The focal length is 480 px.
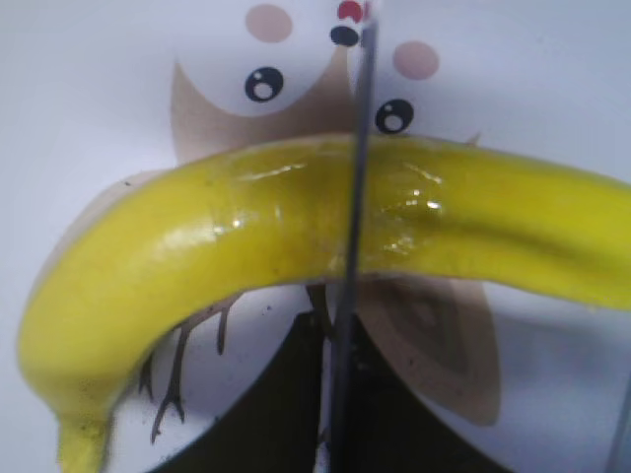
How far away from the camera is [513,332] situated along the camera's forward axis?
14.1 centimetres

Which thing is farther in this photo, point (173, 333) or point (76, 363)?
point (173, 333)

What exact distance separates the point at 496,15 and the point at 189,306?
4.47 inches

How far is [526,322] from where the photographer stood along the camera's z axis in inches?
5.57

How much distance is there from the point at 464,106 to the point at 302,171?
0.198 feet

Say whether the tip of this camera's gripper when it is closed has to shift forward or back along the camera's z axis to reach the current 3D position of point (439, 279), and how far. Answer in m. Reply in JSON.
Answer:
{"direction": "forward", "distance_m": 0.019}

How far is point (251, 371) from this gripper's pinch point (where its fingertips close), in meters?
0.03

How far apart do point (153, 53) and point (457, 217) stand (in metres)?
0.09

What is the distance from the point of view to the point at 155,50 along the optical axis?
0.439 ft

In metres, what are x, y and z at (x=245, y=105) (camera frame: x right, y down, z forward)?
(-0.020, -0.032, 0.135)

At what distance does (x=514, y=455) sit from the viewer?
14.4cm

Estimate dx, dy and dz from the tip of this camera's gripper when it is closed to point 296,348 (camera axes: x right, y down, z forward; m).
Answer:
(-0.007, -0.007, -0.022)

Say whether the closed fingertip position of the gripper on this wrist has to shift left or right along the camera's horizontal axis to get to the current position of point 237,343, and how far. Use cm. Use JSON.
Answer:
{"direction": "left", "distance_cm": 2.5}

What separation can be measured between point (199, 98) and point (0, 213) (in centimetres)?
6.4

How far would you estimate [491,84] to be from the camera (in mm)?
137

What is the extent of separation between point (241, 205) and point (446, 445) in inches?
2.38

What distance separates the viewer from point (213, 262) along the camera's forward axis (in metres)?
0.11

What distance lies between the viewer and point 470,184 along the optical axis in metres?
0.11

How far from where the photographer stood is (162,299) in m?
0.11

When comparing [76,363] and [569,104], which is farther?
[569,104]

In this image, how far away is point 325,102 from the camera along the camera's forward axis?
136 mm

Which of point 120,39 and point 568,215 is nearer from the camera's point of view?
point 568,215

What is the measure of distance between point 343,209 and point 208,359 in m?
0.07

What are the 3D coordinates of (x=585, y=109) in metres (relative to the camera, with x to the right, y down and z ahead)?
(0.076, -0.032, 0.139)

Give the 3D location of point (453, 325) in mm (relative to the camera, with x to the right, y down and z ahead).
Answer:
(39, 30, 140)
